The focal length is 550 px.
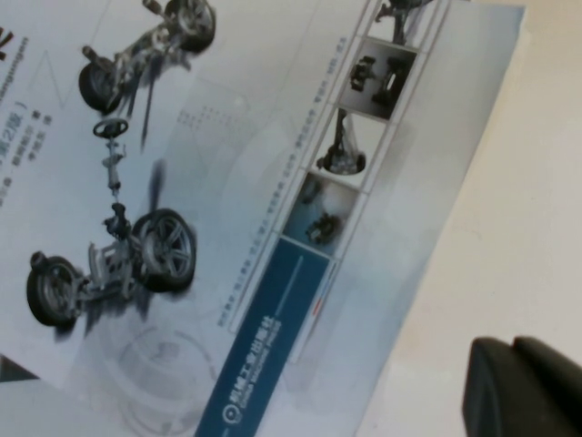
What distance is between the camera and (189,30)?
0.729ft

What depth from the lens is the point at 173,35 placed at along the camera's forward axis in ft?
0.735

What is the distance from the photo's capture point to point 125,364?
213 millimetres

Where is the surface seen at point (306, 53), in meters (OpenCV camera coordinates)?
(0.006, -0.066, 0.207)

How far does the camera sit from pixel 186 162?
0.710 feet

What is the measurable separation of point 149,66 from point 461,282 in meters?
0.197

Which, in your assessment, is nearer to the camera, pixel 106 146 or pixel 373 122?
pixel 373 122

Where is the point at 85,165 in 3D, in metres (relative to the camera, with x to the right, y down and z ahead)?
(-0.084, -0.027, 0.230)

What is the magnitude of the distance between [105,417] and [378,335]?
110 mm

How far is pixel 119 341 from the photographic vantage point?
0.704 ft

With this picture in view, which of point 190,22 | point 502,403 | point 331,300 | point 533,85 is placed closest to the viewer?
point 502,403

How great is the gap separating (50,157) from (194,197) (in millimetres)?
71

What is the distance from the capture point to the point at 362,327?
0.622 ft

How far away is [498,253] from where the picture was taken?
0.995 ft

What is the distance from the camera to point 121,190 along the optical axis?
0.223 meters

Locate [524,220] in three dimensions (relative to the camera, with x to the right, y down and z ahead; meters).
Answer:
(0.128, -0.005, 0.302)

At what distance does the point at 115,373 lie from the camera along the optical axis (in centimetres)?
21.4

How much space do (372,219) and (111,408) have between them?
122 mm

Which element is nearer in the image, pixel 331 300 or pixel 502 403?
pixel 502 403

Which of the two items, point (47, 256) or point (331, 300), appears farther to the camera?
point (47, 256)

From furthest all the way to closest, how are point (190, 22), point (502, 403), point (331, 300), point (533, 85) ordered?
point (533, 85) > point (190, 22) > point (331, 300) > point (502, 403)

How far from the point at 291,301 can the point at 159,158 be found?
0.258 ft

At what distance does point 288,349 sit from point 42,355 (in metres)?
0.104
